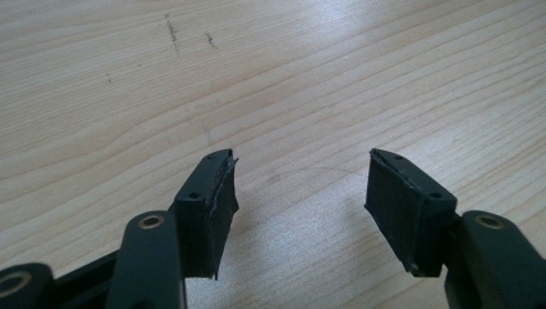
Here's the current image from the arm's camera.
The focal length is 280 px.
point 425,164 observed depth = 126 millimetres.
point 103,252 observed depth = 116 millimetres.
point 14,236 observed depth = 122 millimetres.
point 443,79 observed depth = 148 millimetres.
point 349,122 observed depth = 139 millimetres.
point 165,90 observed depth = 157 millimetres.
